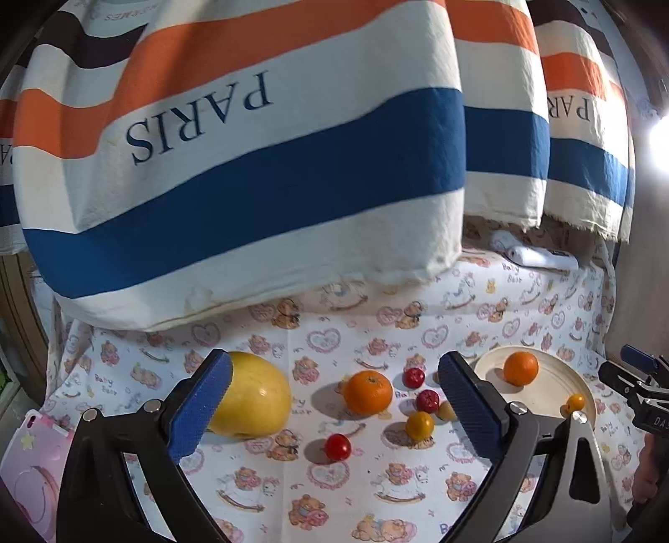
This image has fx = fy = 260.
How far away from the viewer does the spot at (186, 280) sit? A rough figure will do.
175 mm
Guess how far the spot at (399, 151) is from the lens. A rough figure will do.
130 mm
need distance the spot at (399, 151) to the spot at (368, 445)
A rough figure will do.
242 mm
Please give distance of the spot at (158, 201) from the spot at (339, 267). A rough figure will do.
151 mm
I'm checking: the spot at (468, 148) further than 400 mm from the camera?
Nope
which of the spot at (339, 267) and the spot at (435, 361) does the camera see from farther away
The spot at (435, 361)
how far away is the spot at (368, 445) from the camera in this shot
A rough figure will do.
205 mm
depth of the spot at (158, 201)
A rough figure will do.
160 mm
